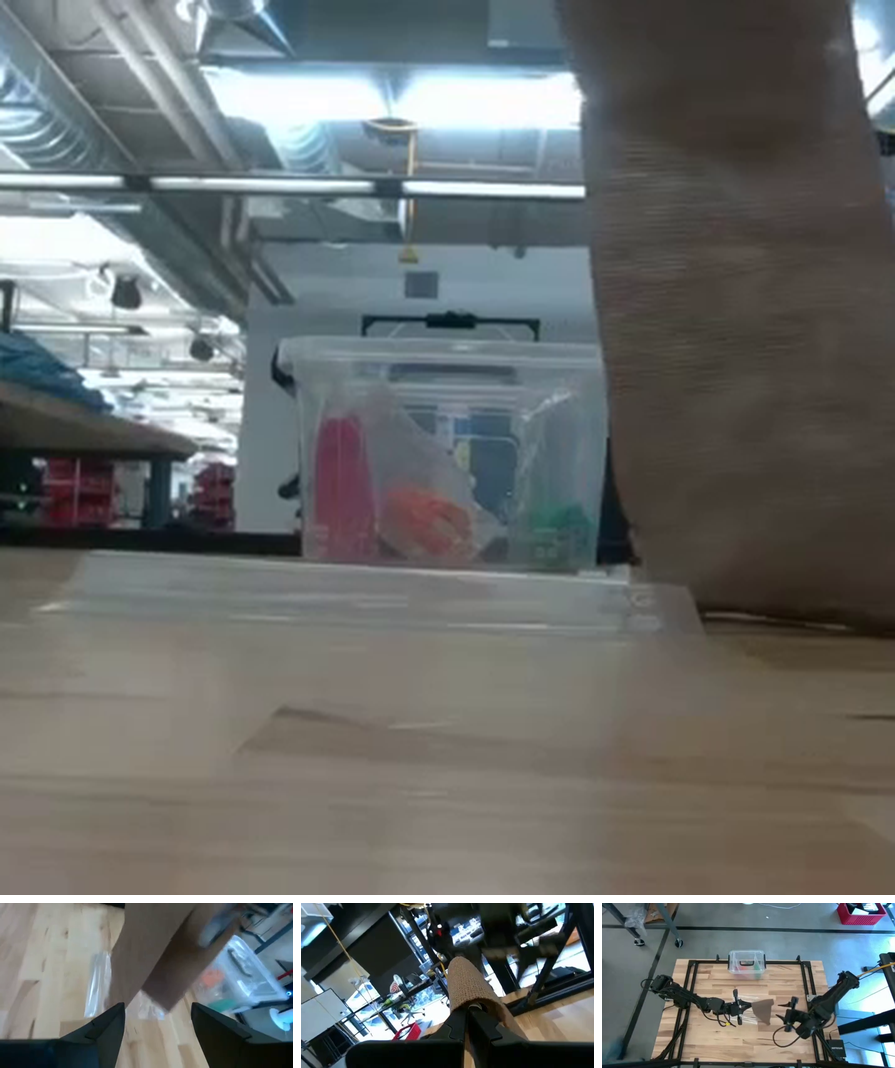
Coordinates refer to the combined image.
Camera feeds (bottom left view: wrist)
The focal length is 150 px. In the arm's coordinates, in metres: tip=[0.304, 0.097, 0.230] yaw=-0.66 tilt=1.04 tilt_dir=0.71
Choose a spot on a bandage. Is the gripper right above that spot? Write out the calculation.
Bandage: at (97, 986)
Going straight down, the gripper lands at: (112, 1065)
Offset right in the image ≈ -0.062 m
Offset up in the image ≈ 0.178 m
Image right, in the arm's axes = (cos(yaw), sin(yaw)) = (cos(-0.66), sin(-0.66)) = (0.790, -0.613)
Image up, in the arm's axes = (-sin(yaw), cos(yaw)) = (0.613, 0.790)
Move = offset right × image right + offset up × image up = -0.062 × (0.790, -0.613) + 0.178 × (0.613, 0.790) = (0.060, 0.179) m
New position = tip + move = (0.304, 0.097) + (0.060, 0.179) = (0.364, 0.276) m
Length of the move = √(0.060² + 0.179²) = 0.189 m
Lined up (within 0.02 m)? 0.189 ≥ 0.02, so no
